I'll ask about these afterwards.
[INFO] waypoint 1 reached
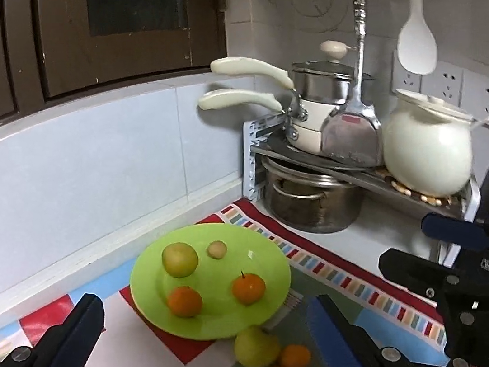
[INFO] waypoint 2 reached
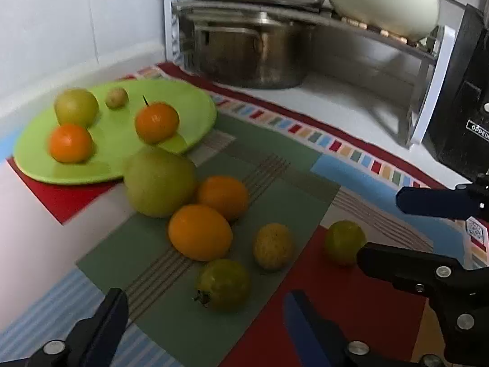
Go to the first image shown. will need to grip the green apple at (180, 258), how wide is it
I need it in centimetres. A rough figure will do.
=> 5
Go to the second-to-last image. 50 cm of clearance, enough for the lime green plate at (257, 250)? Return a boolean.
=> true
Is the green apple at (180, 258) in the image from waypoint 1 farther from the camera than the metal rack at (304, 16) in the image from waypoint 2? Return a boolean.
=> true
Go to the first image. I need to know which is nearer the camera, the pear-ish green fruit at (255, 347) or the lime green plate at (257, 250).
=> pear-ish green fruit
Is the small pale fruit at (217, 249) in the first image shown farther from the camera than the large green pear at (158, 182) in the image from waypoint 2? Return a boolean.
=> true
